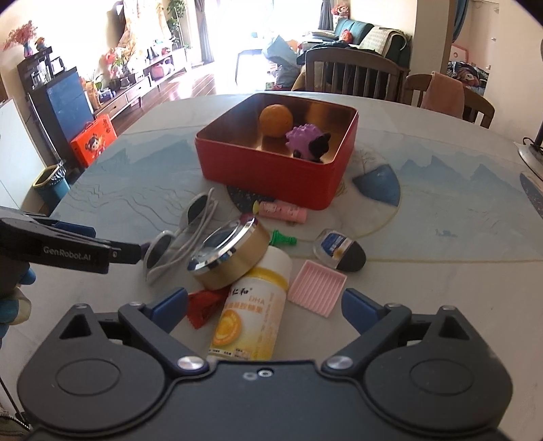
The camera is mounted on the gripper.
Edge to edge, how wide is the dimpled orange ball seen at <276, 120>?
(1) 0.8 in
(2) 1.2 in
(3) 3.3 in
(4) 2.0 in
(4)
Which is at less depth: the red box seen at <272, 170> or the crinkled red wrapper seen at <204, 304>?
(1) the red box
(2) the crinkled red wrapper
(2)
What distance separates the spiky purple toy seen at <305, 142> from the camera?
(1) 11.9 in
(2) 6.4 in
(1)
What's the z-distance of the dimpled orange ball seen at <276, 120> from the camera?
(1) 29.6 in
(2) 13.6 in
(2)
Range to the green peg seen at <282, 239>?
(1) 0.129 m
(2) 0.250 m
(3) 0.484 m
(2)
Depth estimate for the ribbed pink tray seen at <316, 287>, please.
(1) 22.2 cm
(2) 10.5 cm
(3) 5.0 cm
(1)
